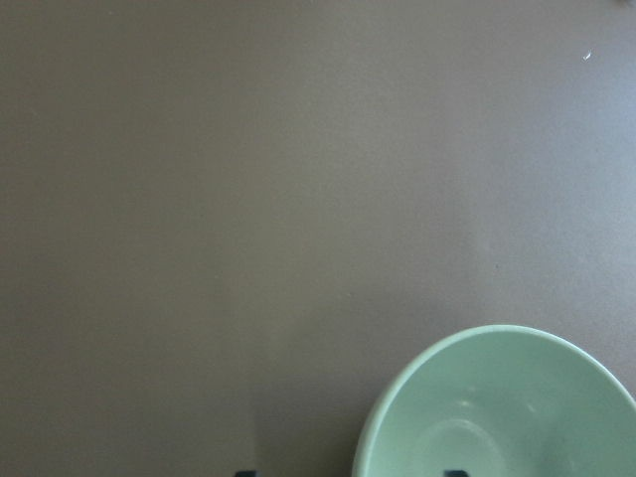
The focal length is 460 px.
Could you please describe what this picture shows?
A pale green, round, open container, likely a bowl or cup, sits on a plain brownish-grey surface near the bottom right corner, with dark gripper tips just visible at the bottom edge.
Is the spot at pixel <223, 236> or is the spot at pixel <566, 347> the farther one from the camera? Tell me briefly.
Farther: the spot at pixel <223, 236>
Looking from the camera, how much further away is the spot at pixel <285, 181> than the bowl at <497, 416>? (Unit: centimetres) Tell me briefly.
Around 3.6 centimeters deeper.
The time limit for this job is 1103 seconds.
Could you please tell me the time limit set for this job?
1103 seconds.
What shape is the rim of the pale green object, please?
Round.
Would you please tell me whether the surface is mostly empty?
Yes, it is mostly empty.
